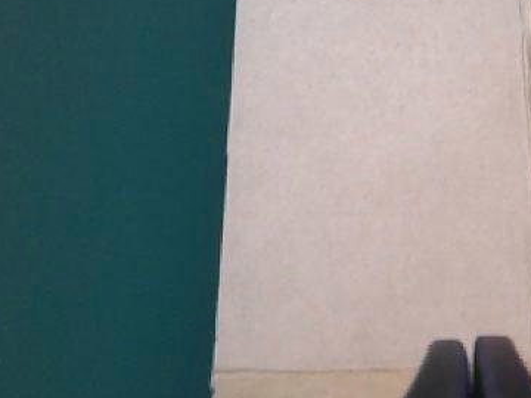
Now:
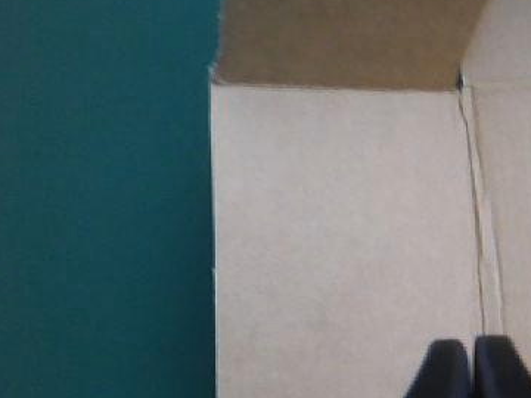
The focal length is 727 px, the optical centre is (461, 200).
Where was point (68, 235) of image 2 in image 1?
out of view
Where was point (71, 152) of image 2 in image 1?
out of view
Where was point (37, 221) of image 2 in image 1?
out of view
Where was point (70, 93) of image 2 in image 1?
out of view
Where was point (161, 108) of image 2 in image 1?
out of view
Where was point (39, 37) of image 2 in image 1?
out of view
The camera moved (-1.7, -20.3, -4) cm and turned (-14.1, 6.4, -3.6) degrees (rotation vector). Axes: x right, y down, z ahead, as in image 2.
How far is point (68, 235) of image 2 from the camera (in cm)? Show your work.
In image 1: out of view, so can't triangulate
Estimated depth ≈ 32.2 cm
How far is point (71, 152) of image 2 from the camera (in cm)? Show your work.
In image 1: out of view, so can't triangulate
Estimated depth ≈ 32.7 cm
